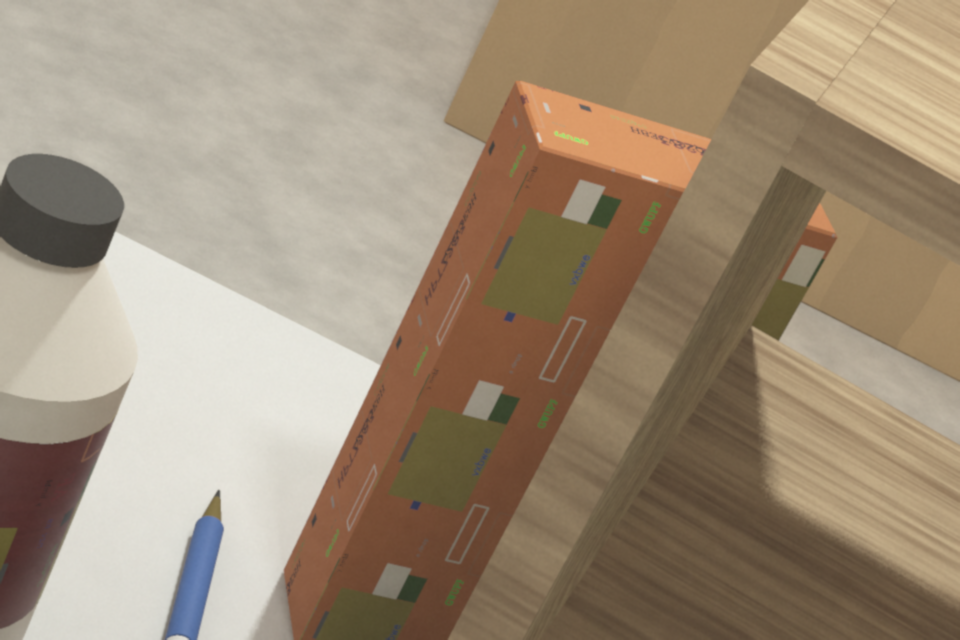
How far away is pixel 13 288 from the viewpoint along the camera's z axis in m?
0.59

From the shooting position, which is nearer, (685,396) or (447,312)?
(685,396)

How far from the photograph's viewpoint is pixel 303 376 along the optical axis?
2.728 feet

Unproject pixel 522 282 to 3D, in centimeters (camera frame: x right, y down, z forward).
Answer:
(1.1, -1.0, 64.7)

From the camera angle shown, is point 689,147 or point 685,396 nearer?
point 685,396

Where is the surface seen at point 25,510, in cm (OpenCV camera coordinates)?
(-11.4, 4.8, 61.5)

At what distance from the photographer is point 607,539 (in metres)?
0.52

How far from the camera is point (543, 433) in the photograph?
0.68m

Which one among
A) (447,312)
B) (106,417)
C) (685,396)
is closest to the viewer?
(685,396)

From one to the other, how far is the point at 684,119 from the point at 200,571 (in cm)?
207.3

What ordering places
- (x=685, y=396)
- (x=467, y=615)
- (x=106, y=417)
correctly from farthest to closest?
(x=106, y=417)
(x=685, y=396)
(x=467, y=615)

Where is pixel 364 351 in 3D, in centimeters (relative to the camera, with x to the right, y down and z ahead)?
(-10.9, 3.0, 231.9)

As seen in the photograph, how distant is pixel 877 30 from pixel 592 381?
7.6cm

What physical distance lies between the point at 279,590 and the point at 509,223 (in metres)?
0.16

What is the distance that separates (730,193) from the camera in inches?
14.90

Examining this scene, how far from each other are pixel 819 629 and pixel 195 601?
0.740ft

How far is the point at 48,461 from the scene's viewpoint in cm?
60.9

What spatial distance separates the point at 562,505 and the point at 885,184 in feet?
0.26

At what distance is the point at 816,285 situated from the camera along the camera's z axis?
2782 millimetres

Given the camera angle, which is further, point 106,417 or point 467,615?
point 106,417

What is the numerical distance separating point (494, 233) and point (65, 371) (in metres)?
0.12

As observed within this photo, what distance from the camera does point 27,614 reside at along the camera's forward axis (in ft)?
2.13

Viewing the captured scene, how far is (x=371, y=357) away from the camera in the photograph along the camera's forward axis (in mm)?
2315
